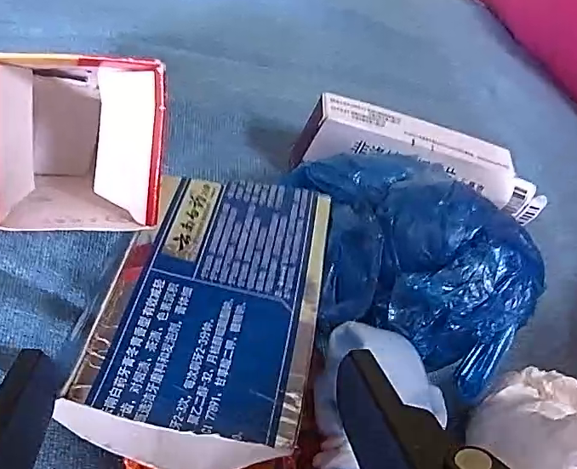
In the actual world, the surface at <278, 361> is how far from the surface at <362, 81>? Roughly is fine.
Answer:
Looks like 23 cm.
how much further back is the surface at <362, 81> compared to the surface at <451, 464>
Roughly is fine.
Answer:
The surface at <362, 81> is farther by 24 cm.
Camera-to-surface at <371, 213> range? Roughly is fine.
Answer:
Roughly 17 cm.
